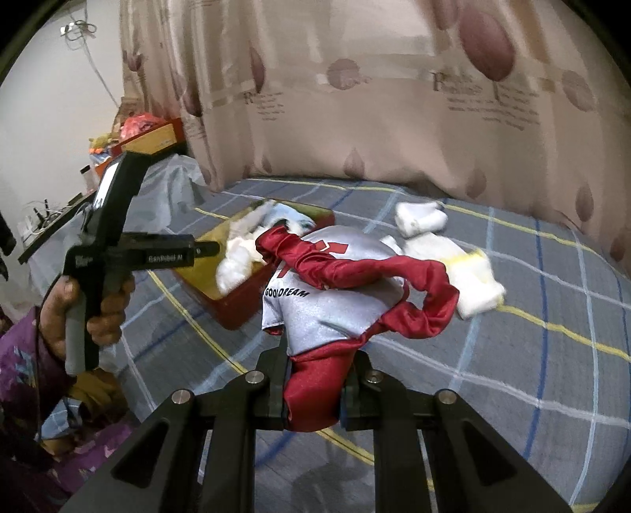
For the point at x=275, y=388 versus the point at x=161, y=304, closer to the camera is the point at x=275, y=388.
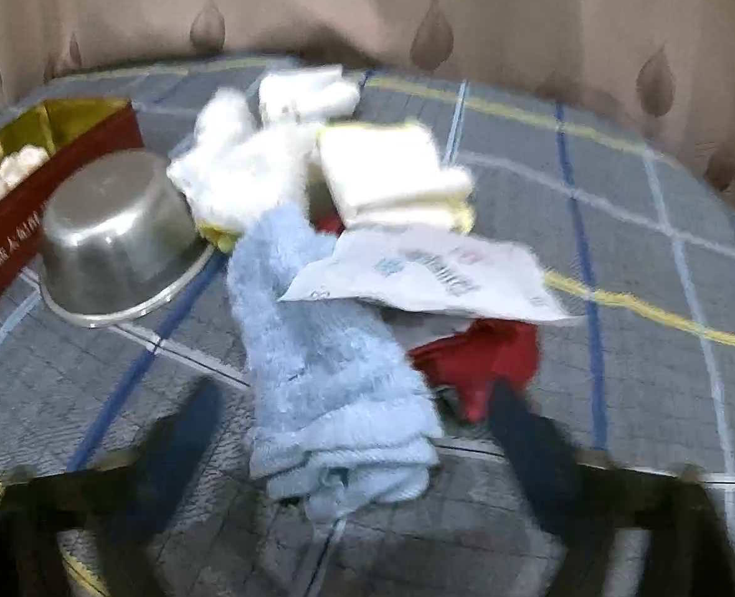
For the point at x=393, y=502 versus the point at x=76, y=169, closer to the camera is the point at x=393, y=502.
